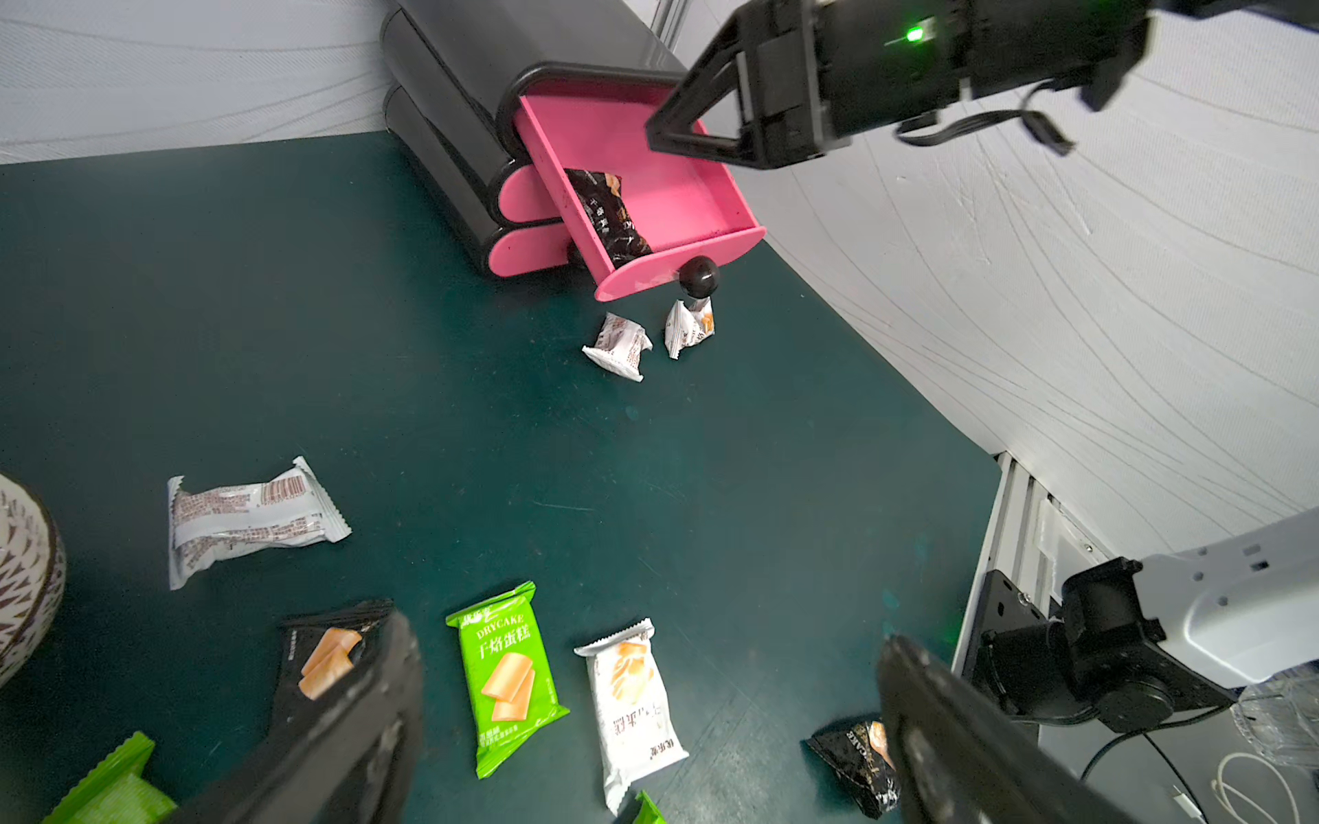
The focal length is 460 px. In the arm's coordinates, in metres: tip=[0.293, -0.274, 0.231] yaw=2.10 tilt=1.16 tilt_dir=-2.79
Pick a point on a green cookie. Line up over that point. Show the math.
Green cookie: pixel (506, 679)
Going straight down, the gripper lands at: (504, 733)
Gap right in the picture ≈ -0.003 m
Gap up in the picture ≈ 0.023 m
Picture right, in the arm's axes = (cos(yaw), sin(yaw)) = (cos(2.10), sin(2.10)) = (-0.505, 0.863)
Picture up, in the arm's axes = (-sin(yaw), cos(yaw)) = (-0.863, -0.505)
Move = gap right × picture right + gap up × picture up = -0.003 × (-0.505, 0.863) + 0.023 × (-0.863, -0.505) = (-0.018, -0.014) m
New position = tip + move = (0.293, -0.274) + (-0.018, -0.014) = (0.275, -0.288) m
Distance to move = √((-0.018)² + (-0.014)²) = 0.023 m
Lined up before moving (within 0.02 m)? 0.023 ≥ 0.02, so no
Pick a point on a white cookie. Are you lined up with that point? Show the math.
White cookie: pixel (631, 707)
Going straight down, the gripper lands at: (504, 733)
Gap right in the picture ≈ 0.071 m
Gap up in the picture ≈ 0.013 m
Picture right, in the arm's axes = (cos(yaw), sin(yaw)) = (cos(2.10), sin(2.10)) = (-0.505, 0.863)
Picture up, in the arm's axes = (-sin(yaw), cos(yaw)) = (-0.863, -0.505)
Move = gap right × picture right + gap up × picture up = 0.071 × (-0.505, 0.863) + 0.013 × (-0.863, -0.505) = (-0.047, 0.055) m
New position = tip + move = (0.293, -0.274) + (-0.047, 0.055) = (0.246, -0.219) m
Distance to move = √((-0.047)² + 0.055²) = 0.072 m
Lined up (within 0.02 m)? 0.072 ≥ 0.02, so no
